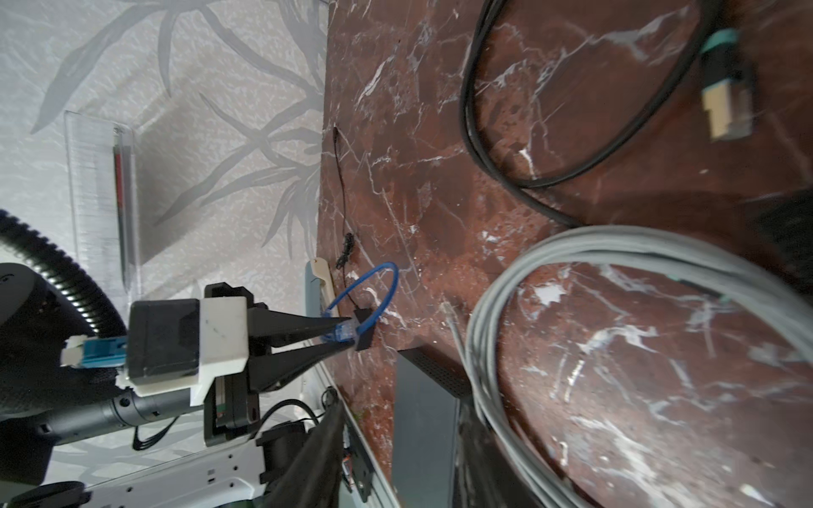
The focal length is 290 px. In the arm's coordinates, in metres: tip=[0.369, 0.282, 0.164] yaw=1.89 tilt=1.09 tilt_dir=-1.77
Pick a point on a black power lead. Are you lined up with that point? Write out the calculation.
Black power lead: at (481, 157)
Spot straight below the gripper: (609, 343)
Error right in the image: about -0.088 m
Error up in the image: about 0.126 m
Image right, in the arm's axes = (cos(yaw), sin(yaw)) = (cos(1.89), sin(1.89)) = (-0.314, 0.949)
Image up, in the arm's axes = (-sin(yaw), cos(yaw)) = (-0.949, -0.314)
Move = error right * image right + error up * image up = -0.088 * (-0.314, 0.949) + 0.126 * (-0.949, -0.314) = (-0.092, -0.123) m
Goal = tip + move = (0.369, 0.282) + (-0.092, -0.123) = (0.277, 0.159) m
Distance to move = sqrt((-0.092)^2 + (-0.123)^2) = 0.154 m
Lined up (within 0.02 m)? 0.154 >= 0.02, so no
